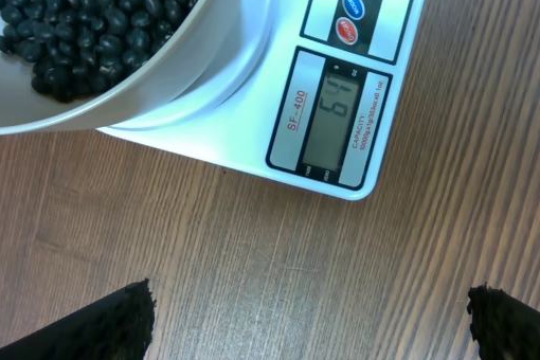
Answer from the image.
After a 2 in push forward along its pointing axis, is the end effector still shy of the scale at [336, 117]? Yes.
